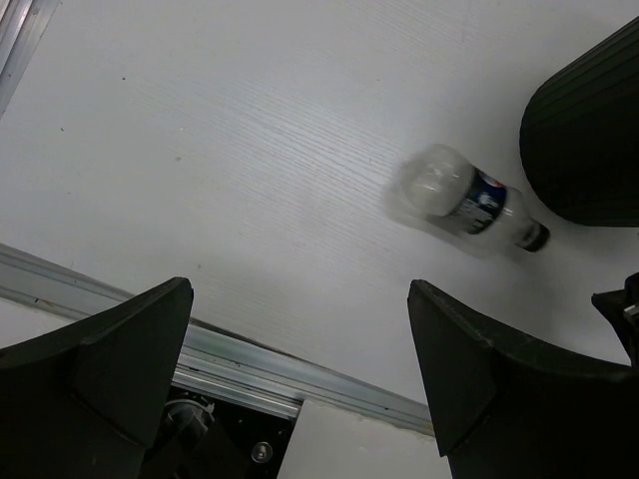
Operator: Would the metal rail at (250, 349) remain out ahead of the end effector after it moves 2 in forward? Reply YES or NO.
Robot: YES
Operator: gripper to the metal rail at (250, 349): go left or go right?
Robot: left
